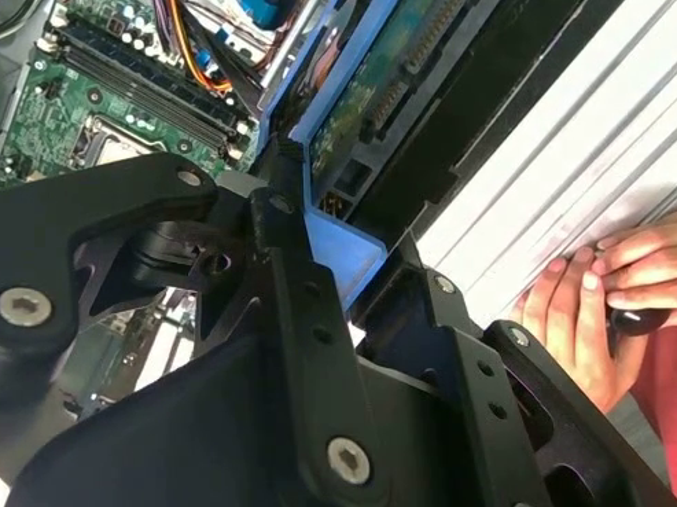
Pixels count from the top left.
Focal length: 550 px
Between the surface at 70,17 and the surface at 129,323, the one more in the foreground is the surface at 70,17.
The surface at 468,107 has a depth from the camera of 11.9 centimetres.
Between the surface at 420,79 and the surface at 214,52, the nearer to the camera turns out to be the surface at 420,79.
